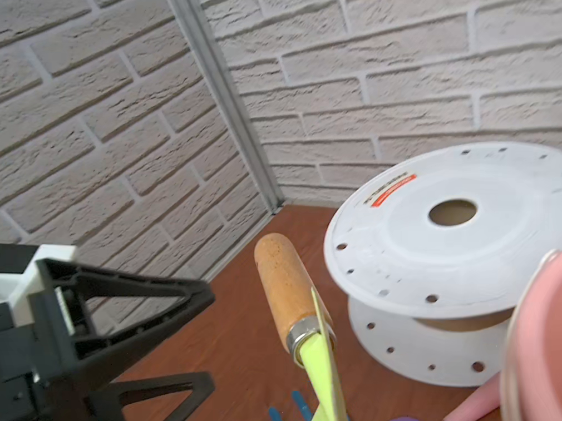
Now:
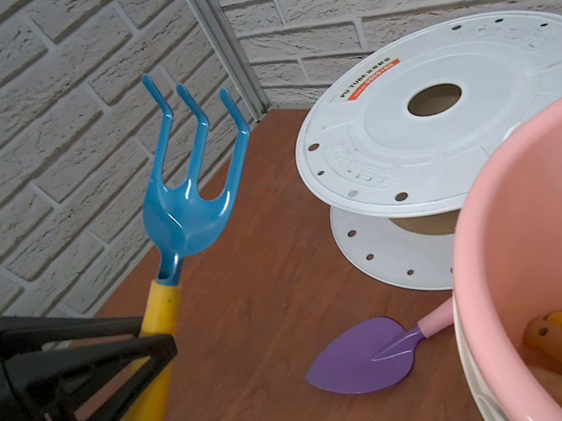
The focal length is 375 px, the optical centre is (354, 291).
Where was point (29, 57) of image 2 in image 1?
[77, 152]
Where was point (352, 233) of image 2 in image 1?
[371, 325]
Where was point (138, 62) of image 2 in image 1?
[172, 160]
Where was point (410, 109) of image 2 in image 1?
[431, 219]
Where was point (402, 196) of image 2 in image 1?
[432, 298]
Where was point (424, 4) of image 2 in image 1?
[435, 131]
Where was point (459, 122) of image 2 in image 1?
[478, 234]
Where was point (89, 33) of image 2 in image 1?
[133, 135]
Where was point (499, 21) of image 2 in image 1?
[503, 150]
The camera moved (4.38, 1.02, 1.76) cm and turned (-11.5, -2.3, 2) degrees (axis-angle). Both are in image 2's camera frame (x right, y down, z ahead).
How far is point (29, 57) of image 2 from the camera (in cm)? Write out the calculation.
In image 1: (77, 152)
Lens distortion: small, but non-square pixels can throw off triangulation
Estimated depth ≈ 51.4 cm
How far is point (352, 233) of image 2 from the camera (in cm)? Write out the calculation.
In image 1: (371, 325)
Lens distortion: small
Corrected for the turn = (371, 325) rotated by (11.5, 2.3, -2) degrees = (386, 249)
Parallax in x = 386 - 352 = 34 px
Pixels from centre = 386 - 354 = 32 px
Depth = (focal length · move right - pixels from centre · move ahead) / parallax = (375 · 4.38 - 32 · 1.76) / 34 = (1642.5 - 56.32) / 34 = 1586.18 / 34 = 46.7 cm
